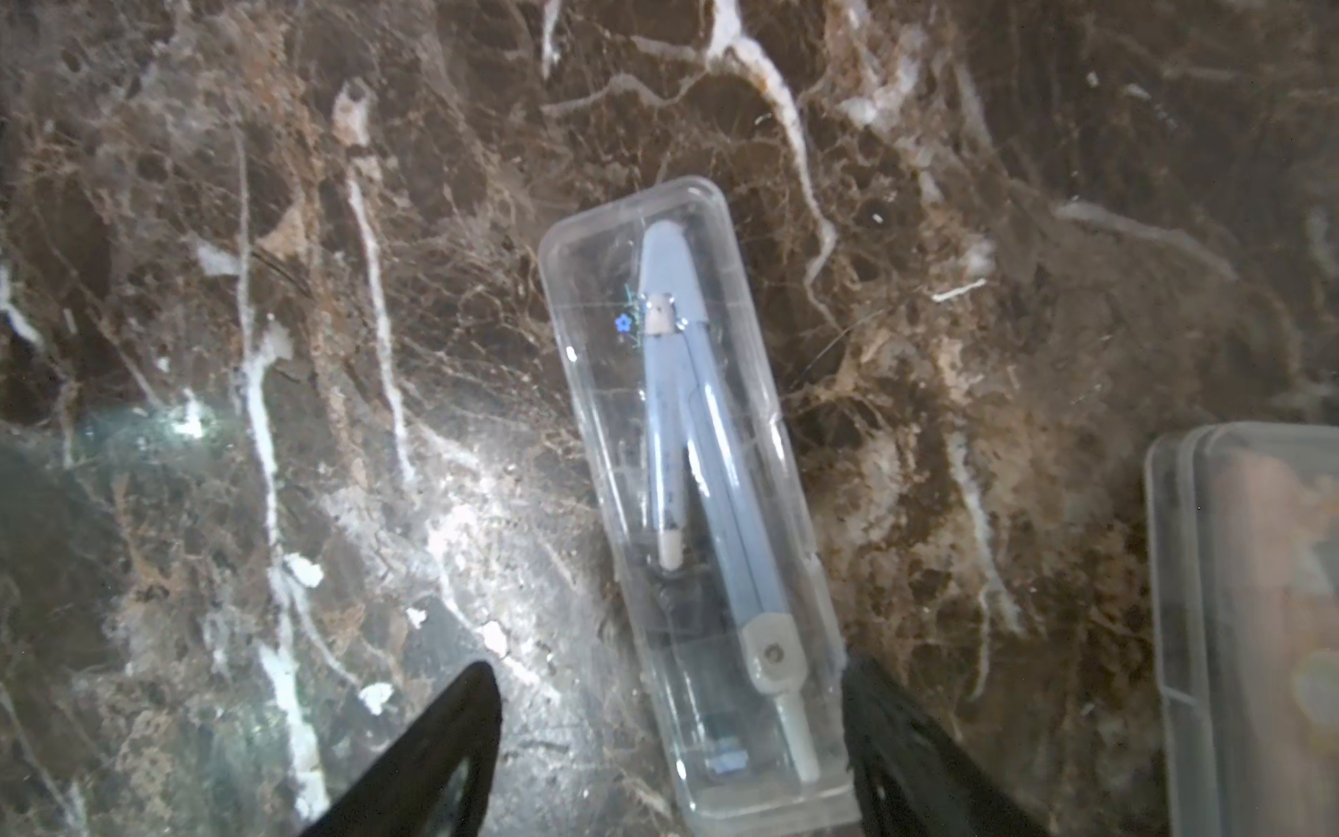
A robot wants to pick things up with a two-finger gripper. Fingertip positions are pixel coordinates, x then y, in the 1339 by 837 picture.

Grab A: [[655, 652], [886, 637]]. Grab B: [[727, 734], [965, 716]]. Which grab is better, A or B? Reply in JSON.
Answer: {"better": "A", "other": "misses"}

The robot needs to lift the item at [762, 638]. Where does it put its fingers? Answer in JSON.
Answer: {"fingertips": [[698, 659], [844, 633]]}

